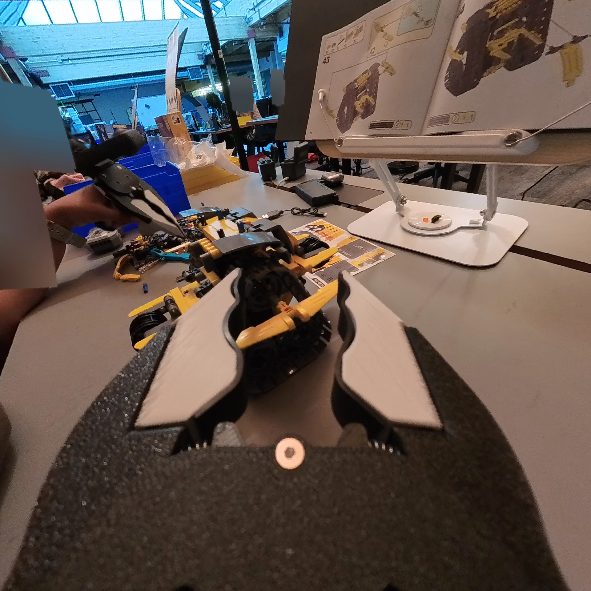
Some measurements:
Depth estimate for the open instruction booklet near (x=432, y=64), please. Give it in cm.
25.1 cm
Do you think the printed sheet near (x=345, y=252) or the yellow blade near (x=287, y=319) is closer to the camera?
the yellow blade
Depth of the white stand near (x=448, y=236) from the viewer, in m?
0.364 m
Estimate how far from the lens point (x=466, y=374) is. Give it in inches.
8.0 in
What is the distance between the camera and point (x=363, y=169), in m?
3.122 m
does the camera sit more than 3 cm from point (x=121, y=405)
yes
